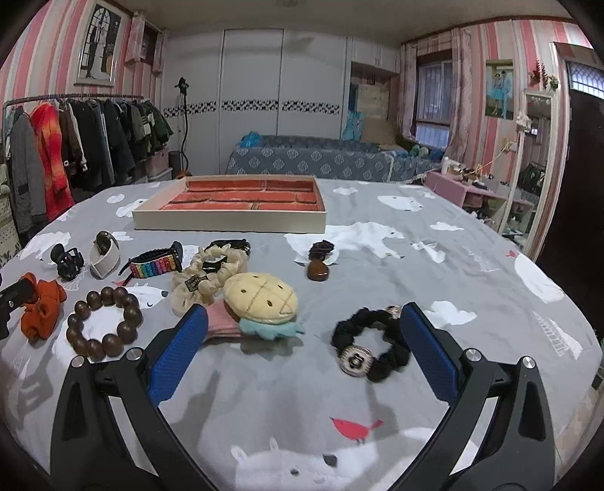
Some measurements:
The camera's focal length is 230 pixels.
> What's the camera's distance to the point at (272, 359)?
15.8 centimeters
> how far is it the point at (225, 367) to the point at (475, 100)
299.7 centimeters
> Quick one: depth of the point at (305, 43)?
269.7 centimeters
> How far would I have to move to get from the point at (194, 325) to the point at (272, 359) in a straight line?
8.8 centimeters
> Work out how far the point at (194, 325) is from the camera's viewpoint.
9.1 centimeters
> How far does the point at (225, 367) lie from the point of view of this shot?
14.6 centimeters
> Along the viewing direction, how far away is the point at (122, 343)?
14.1 centimeters
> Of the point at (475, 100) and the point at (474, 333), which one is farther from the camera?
the point at (475, 100)
